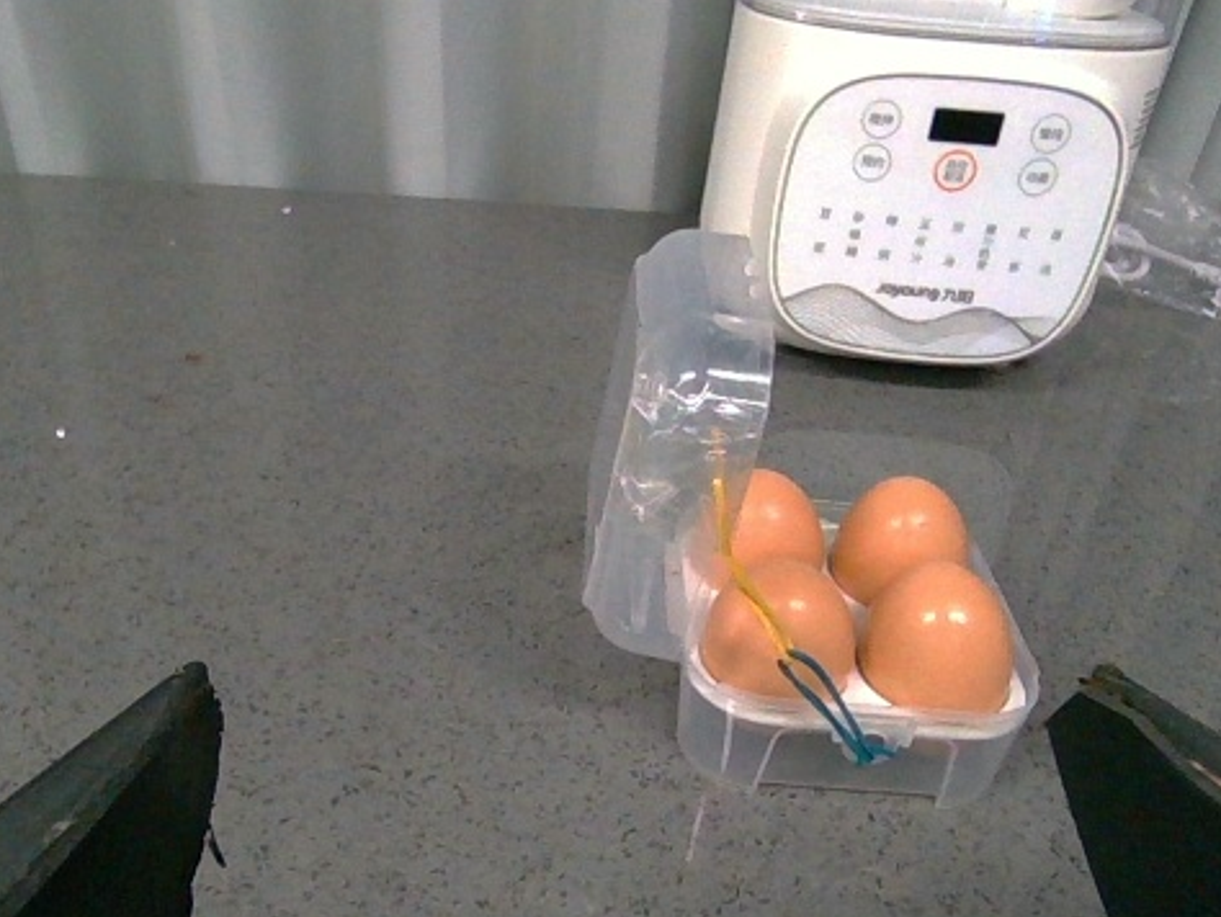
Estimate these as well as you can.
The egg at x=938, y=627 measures 1.5in across.
